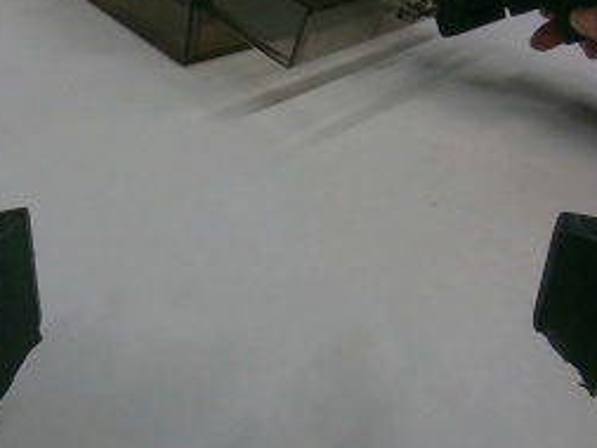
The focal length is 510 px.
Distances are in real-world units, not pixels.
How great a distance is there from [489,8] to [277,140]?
16.7 cm

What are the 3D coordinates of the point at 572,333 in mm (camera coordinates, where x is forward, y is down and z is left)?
(84, 17, -41)

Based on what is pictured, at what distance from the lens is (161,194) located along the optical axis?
216mm

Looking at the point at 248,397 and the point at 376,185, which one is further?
the point at 376,185

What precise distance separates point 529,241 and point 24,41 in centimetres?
29.3

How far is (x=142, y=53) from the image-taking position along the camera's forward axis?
0.300m

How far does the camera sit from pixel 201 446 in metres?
0.145

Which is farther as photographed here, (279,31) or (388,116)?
(388,116)

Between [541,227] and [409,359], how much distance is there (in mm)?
121

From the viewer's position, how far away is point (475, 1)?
32.7 cm

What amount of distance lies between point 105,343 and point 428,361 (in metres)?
0.112

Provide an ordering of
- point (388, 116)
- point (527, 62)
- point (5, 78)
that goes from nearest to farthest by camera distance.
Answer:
point (5, 78), point (388, 116), point (527, 62)

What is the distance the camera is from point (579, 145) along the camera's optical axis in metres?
0.341

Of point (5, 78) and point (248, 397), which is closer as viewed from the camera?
point (248, 397)

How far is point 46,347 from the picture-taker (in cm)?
15.3

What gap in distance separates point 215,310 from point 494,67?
324mm

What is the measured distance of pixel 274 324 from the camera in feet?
0.600

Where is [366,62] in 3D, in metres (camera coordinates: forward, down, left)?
(0.362, -0.113, -0.046)

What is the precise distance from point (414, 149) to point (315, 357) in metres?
0.154

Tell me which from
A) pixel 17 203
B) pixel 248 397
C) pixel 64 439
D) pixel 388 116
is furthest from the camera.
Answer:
pixel 388 116

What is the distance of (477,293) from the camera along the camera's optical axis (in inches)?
8.68

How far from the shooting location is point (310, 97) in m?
0.307

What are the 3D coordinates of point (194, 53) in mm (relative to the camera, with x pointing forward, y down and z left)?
(299, -103, 63)
